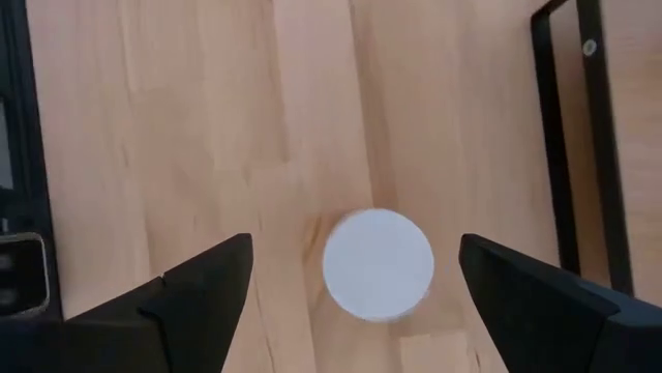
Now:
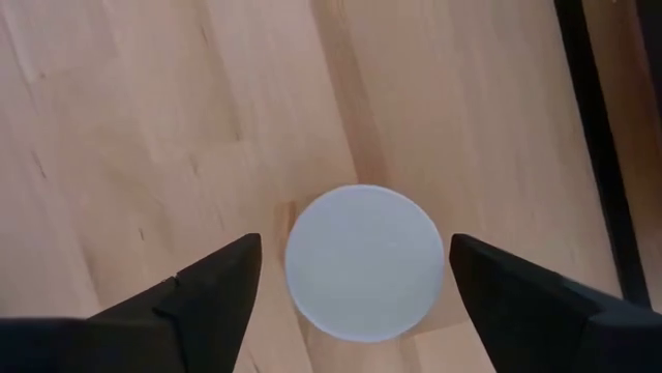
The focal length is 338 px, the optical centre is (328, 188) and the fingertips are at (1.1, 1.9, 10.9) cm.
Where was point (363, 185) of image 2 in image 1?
[381, 209]
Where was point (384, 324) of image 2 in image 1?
[387, 308]
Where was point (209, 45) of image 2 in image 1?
[274, 85]
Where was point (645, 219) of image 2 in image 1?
[589, 263]
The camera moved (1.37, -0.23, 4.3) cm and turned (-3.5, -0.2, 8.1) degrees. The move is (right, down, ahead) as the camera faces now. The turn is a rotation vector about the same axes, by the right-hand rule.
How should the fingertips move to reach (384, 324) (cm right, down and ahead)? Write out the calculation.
Same point in image 1: (387, 308)
Lens distortion: small
Corrected for the turn = (387, 308) rotated by (3.5, 0.2, -8.1) degrees = (402, 276)
Shift in y = 276 - 324 = -48 px
Pixels from centre = 276 - 188 = 88 px
Depth = (focal length · move down - pixels from centre · move ahead) / shift = (338 · (-0.23) - 88 · 4.3) / (-48) = (-77.74 - 378.4) / (-48) = -456.14 / (-48) = 9.5 cm
Right of the camera = (x - centre x) · depth / focal length = (384 - 328) · 9.5 / 338 = 1.6 cm
Down from the camera = (y - centre y) · depth / focal length = (324 - 188) · 9.5 / 338 = 3.8 cm
Offset = (right, down, depth) - fingertips = (1.6, 3.8, 9.5) - (1.1, 1.9, 10.9) = (0.5, 1.9, -1.4) cm
Between the fingers? maybe
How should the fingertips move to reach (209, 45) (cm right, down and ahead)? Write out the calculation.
Same point in image 1: (274, 85)
Lens distortion: small
Corrected for the turn = (274, 85) rotated by (3.5, 0.2, -8.1) degrees = (258, 71)
Shift in x = 258 - 209 = 49 px
Pixels from centre = 258 - 328 = -70 px
Depth = (focal length · move right - pixels from centre · move ahead) / shift = (338 · 1.37 - (-70) · 4.3) / 49 = (463.06 - (-301)) / 49 = 764.06 / 49 = 15.6 cm
Right of the camera = (x - centre x) · depth / focal length = (209 - 328) · 15.6 / 338 = -5.5 cm
Down from the camera = (y - centre y) · depth / focal length = (45 - 188) · 15.6 / 338 = -6.6 cm
Offset = (right, down, depth) - fingertips = (-5.5, -6.6, 15.6) - (1.1, 1.9, 10.9) = (-6.6, -8.5, 4.7) cm
Between the fingers? no
